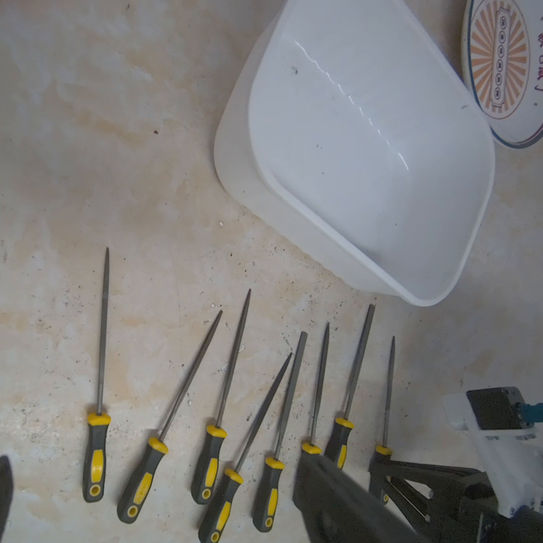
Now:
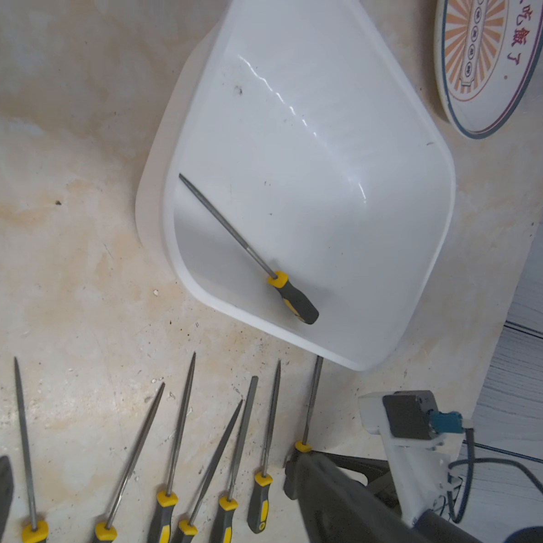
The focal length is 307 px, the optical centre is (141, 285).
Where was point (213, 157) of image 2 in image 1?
[275, 120]
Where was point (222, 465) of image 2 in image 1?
[269, 420]
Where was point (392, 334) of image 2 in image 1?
[440, 289]
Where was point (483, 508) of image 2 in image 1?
out of view
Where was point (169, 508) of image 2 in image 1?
[218, 439]
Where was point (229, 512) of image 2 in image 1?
[276, 471]
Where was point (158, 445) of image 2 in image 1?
[212, 373]
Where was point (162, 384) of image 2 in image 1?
[220, 312]
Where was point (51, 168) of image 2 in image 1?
[153, 106]
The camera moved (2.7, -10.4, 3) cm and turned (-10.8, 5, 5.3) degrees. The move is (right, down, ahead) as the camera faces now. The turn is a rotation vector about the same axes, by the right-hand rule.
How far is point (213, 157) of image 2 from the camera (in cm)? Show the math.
In image 1: (275, 120)
Lens distortion: small, but non-square pixels can throw off triangulation
Depth by eye ≈ 20.5 cm
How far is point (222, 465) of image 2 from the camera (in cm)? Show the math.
In image 1: (269, 420)
Lens distortion: small, but non-square pixels can throw off triangulation
Depth by eye ≈ 28.2 cm
